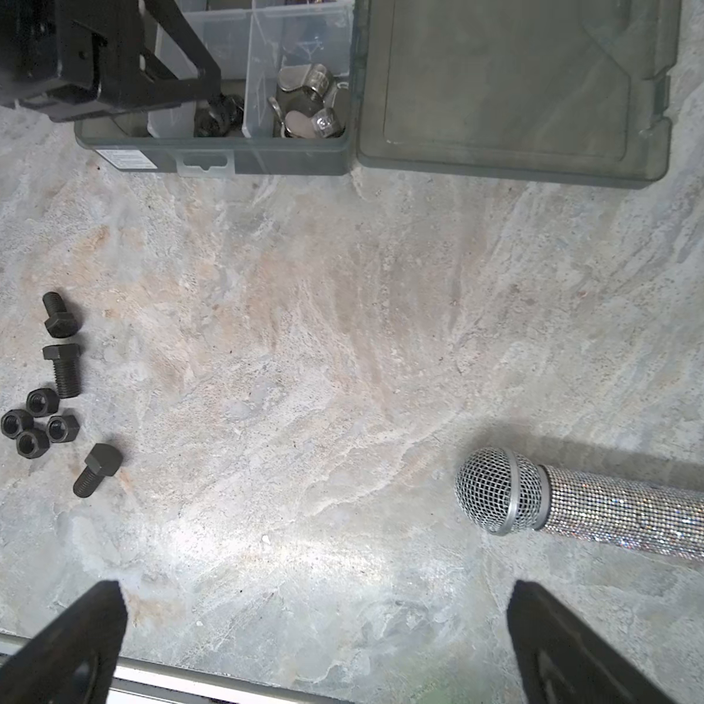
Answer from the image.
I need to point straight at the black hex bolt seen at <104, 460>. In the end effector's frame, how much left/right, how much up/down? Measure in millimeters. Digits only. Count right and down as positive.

[-160, 105]

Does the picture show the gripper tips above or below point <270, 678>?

above

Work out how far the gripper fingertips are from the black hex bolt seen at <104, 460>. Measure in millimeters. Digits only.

268

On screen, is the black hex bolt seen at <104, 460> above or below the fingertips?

above

